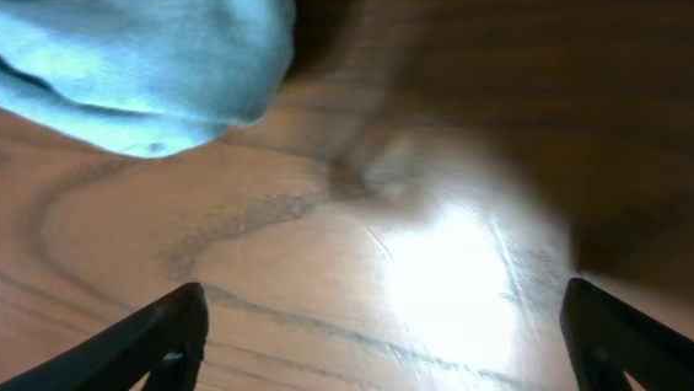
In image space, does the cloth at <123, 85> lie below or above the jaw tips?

above

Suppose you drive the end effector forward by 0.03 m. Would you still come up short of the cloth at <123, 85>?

no

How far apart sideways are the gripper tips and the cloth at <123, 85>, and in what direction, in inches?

left by 2.2 in

